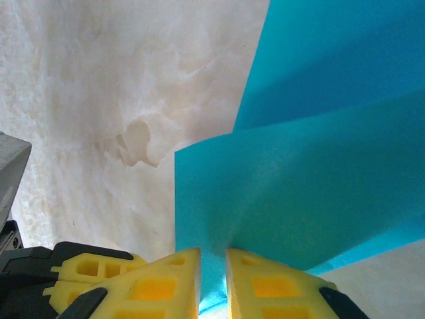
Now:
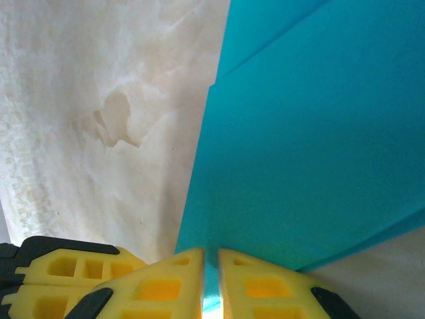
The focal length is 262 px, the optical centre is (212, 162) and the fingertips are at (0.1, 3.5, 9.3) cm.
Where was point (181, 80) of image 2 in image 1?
[195, 117]
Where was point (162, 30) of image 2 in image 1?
[180, 77]
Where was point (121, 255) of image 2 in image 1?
[134, 260]
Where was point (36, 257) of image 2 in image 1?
[66, 259]
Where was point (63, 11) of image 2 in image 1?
[94, 51]
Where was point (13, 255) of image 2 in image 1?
[48, 256]
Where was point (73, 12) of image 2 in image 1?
[103, 52]
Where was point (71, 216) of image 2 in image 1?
[86, 226]
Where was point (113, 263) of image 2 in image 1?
[128, 267]
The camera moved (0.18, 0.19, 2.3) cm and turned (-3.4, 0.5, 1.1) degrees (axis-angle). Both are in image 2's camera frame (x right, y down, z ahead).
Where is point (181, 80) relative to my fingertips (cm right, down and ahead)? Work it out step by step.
In image 1: (195, 117)
Lens distortion: small
Without the rotation = (195, 117) rotated by (3.4, -0.5, -1.1) degrees = (191, 101)
Shift in y = 101 - 80 = 21 px
Pixels from centre = 101 - 162 = -61 px
Depth = (focal length · move down - pixels from centre · move ahead) / shift = (262 · 0.19 - (-61) · 2.3) / 21 = (49.78 - (-140.3)) / 21 = 190.08 / 21 = 9.1 cm
Right of the camera = (x - centre x) · depth / focal length = (181 - 212) · 9.1 / 262 = -1.1 cm
Down from the camera = (y - centre y) · depth / focal length = (80 - 162) · 9.1 / 262 = -2.8 cm
From the fingertips = (right, down, depth) - fingertips = (-1.1, -2.8, 9.1) - (0.1, 3.5, 9.3) = (-1.2, -6.3, -0.2) cm
Would closing now pinch that exact spot? no
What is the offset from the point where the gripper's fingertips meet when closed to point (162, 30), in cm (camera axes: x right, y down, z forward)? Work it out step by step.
In image 1: (180, 77)
Lens distortion: small
Without the rotation = (180, 77) rotated by (3.4, -0.5, -1.1) degrees = (175, 60)
Shift in y = 60 - 30 = 30 px
Pixels from centre = 60 - 162 = -102 px
Depth = (focal length · move down - pixels from centre · move ahead) / shift = (262 · 0.19 - (-102) · 2.3) / 30 = (49.78 - (-234.6)) / 30 = 284.38 / 30 = 9.5 cm
Right of the camera = (x - centre x) · depth / focal length = (162 - 212) · 9.5 / 262 = -1.8 cm
Down from the camera = (y - centre y) · depth / focal length = (30 - 162) · 9.5 / 262 = -4.8 cm
From the fingertips = (right, down, depth) - fingertips = (-1.8, -4.8, 9.5) - (0.1, 3.5, 9.3) = (-1.9, -8.3, 0.2) cm
Would closing now pinch that exact spot? no
